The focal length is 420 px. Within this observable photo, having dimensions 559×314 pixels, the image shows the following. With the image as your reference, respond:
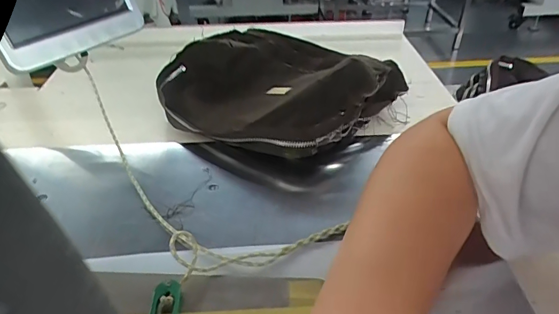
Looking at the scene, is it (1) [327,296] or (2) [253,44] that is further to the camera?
(2) [253,44]

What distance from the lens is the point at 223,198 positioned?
1.236 feet

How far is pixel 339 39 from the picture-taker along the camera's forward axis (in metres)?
0.76

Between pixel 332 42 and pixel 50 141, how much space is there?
1.629ft

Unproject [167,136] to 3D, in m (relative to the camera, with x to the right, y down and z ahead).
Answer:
(-0.123, -0.022, 0.460)

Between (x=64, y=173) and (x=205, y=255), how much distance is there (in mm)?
172

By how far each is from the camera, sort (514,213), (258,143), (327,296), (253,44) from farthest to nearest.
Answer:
(253,44) → (258,143) → (514,213) → (327,296)

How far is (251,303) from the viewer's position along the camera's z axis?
290 mm

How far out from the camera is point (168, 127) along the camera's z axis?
0.46 m

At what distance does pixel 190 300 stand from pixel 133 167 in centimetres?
16.6

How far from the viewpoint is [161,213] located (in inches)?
14.07

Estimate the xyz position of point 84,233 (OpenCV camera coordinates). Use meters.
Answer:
(-0.167, 0.065, 0.361)

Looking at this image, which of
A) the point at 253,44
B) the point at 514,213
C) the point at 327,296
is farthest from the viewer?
the point at 253,44

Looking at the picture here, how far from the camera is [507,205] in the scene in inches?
11.34

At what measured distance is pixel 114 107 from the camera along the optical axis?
0.51 metres

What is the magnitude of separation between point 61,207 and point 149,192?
0.254ft

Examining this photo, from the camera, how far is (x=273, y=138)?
1.308 feet

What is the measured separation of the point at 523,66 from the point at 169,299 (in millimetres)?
716

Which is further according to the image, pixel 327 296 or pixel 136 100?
pixel 136 100

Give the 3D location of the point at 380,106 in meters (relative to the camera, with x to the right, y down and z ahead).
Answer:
(0.107, -0.054, 0.447)

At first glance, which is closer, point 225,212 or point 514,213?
point 514,213

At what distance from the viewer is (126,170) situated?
1.314 feet

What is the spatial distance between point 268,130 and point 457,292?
0.21m
